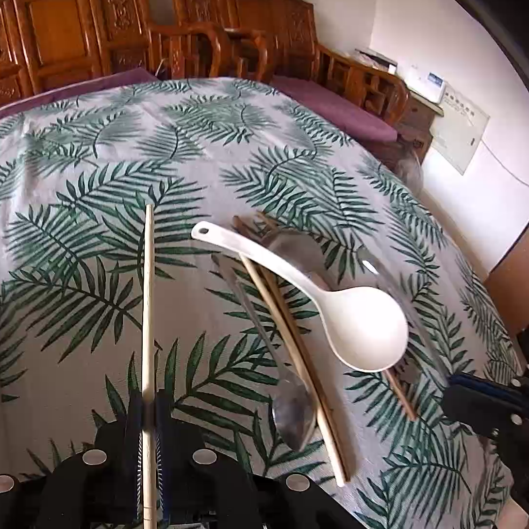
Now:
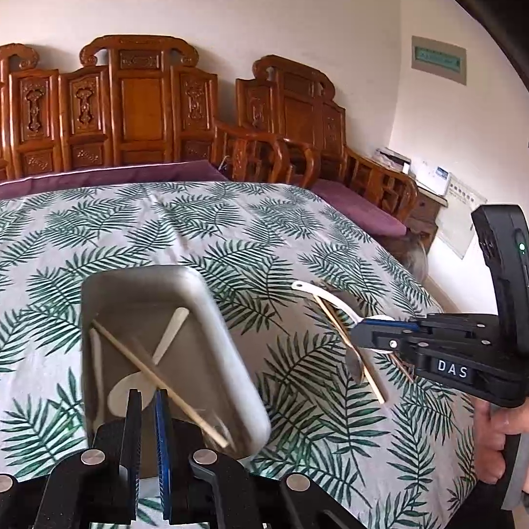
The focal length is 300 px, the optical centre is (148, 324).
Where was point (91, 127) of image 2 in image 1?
[2, 61]
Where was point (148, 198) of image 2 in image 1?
[21, 129]
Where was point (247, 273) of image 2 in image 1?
[112, 221]
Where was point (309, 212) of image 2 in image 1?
[256, 107]
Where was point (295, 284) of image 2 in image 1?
[198, 229]
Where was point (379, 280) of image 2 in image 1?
[367, 205]
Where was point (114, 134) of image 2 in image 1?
[29, 62]
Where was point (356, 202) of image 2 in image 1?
[334, 102]
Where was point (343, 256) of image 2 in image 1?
[305, 165]
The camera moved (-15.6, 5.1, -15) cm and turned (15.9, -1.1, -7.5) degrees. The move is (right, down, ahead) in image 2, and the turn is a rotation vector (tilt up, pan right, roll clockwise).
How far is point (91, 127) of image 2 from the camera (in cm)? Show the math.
In image 1: (2, 61)
Lens distortion: too large to triangulate
Estimated depth ≈ 106.0 cm
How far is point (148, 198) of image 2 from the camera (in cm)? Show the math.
In image 1: (21, 129)
Lens distortion: too large to triangulate
Estimated depth ≈ 58.5 cm
